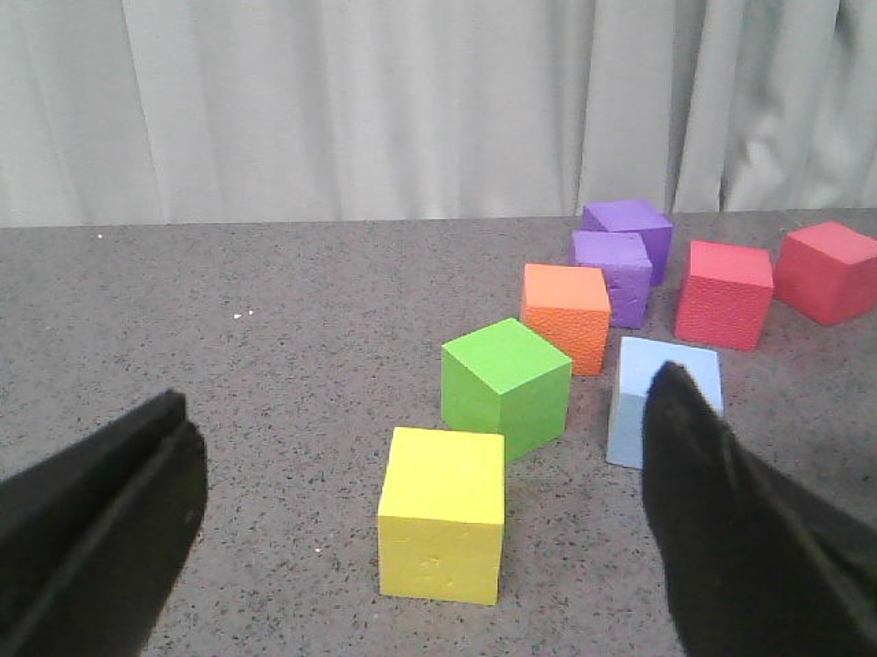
Q: So which is further, the orange cube at 565,300 or the block at 443,496?
A: The orange cube.
Q: Determine whether the block at 443,496 is wider than 0.027 m. True or false?
A: True.
Q: What's the overall length of the block at 443,496? Round it.
A: Approx. 0.08 m.
